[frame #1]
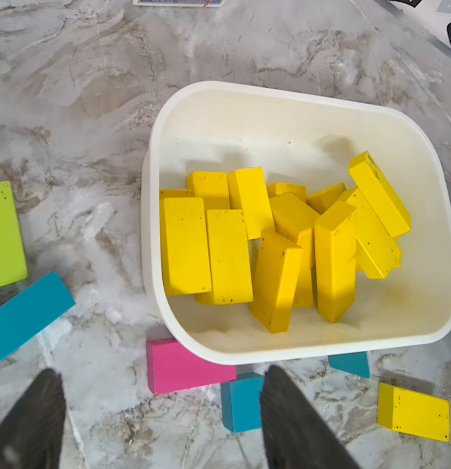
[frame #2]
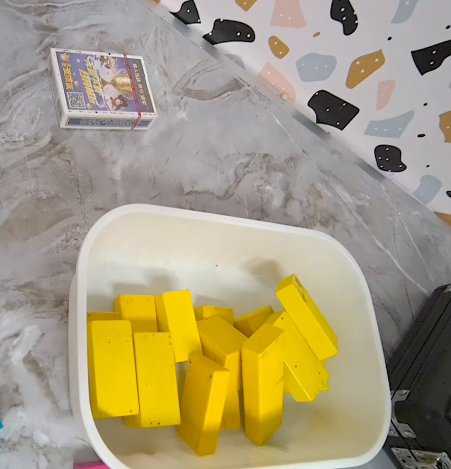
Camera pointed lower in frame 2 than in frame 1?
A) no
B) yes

A

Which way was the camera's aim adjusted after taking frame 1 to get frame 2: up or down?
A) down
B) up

B

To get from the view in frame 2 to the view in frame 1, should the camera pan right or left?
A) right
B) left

B

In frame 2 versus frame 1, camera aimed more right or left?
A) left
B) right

B

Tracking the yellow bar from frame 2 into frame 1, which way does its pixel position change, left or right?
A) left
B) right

B

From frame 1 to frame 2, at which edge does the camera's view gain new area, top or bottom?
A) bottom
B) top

B

